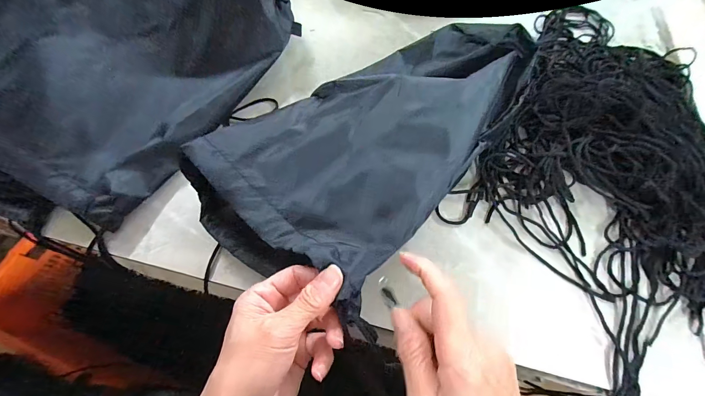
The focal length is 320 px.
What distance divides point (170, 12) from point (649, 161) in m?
0.643

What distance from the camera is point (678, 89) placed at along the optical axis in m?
0.458

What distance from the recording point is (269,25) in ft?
1.453

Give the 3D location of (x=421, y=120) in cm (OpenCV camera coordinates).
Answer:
(6.9, -7.8, 31.8)

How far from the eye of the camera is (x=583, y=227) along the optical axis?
387 mm

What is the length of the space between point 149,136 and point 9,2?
249 mm

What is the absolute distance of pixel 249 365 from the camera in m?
0.194

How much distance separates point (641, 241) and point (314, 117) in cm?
40.0

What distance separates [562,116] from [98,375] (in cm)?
90.8

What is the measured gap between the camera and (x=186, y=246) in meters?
0.360

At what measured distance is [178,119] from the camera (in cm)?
39.6

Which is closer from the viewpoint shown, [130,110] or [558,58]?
[130,110]

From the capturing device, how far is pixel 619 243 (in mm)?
368

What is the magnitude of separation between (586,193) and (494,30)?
0.780 ft

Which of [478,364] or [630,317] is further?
[630,317]

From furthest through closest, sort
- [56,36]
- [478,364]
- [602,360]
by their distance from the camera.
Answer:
[56,36] → [602,360] → [478,364]

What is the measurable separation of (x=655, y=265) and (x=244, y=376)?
0.443 m

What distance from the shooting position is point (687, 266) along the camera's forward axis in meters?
0.356

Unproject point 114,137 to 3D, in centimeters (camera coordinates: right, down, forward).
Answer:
(-28.5, -7.2, 38.1)

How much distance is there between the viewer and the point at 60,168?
35.8 centimetres

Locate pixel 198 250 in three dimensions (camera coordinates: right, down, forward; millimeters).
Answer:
(-174, 59, 360)

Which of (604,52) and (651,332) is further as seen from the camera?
(604,52)

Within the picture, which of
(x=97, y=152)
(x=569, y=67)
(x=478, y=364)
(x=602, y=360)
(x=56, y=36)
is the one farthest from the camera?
(x=569, y=67)
